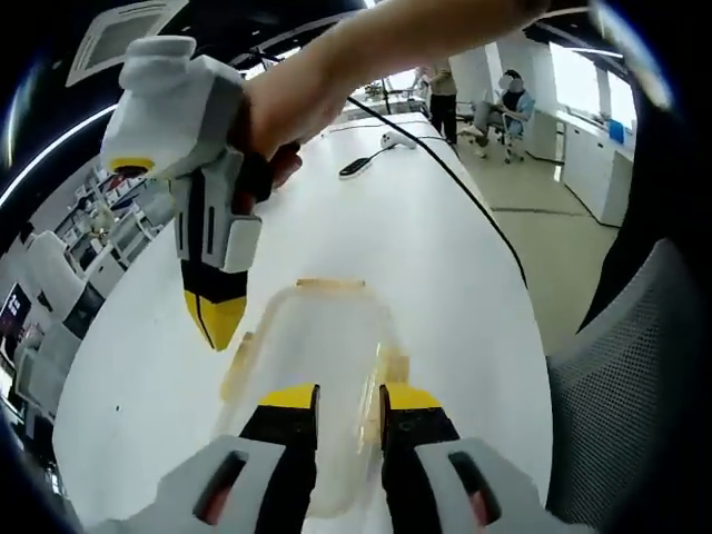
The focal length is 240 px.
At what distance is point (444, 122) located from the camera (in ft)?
8.00

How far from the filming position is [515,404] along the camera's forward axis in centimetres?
14.6

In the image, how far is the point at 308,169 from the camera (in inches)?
27.57

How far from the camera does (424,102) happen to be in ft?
8.11

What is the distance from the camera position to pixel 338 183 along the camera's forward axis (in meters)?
0.55

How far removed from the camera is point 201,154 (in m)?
0.08

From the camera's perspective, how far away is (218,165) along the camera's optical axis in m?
0.10

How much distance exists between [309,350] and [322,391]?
0.05 meters

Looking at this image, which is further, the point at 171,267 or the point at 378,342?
the point at 171,267

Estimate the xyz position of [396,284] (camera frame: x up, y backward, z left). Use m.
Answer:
(-0.011, -0.280, -0.053)

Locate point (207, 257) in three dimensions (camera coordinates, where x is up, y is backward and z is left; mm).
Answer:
(10, -116, 83)

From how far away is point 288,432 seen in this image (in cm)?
6.4

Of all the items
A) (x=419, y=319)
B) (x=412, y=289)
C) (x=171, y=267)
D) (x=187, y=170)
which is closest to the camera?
(x=187, y=170)

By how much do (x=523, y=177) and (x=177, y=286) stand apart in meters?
3.03

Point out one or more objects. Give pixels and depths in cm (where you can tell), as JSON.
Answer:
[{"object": "cable", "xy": [450, 171]}, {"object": "grey chair", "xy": [623, 367]}, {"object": "yellow latch", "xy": [392, 367], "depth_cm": 20.7}, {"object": "clear container", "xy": [317, 367]}, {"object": "white desk", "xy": [445, 245], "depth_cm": 30.9}]

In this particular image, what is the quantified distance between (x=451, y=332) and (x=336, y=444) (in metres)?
0.15

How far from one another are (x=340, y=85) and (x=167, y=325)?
0.44 meters

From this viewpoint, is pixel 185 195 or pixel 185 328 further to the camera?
pixel 185 328
